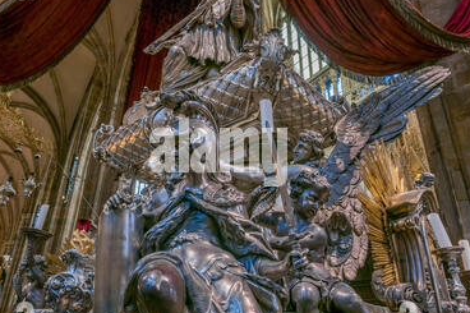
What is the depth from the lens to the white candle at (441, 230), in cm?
217.4
